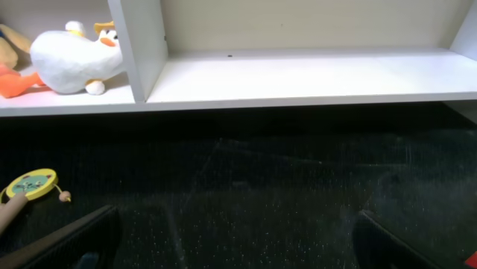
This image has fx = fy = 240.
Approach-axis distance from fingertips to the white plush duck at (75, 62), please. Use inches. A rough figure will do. About 8 inches.
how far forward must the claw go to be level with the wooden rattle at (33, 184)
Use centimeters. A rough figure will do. About 15 centimeters.
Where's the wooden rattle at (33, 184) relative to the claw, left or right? Left.
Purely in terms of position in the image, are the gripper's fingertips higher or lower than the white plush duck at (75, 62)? Lower.
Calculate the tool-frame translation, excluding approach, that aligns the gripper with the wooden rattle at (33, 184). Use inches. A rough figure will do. Left: 10 inches, down: 5 inches.
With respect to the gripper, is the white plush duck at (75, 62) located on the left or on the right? Left.
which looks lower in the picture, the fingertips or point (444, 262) Point (444, 262).
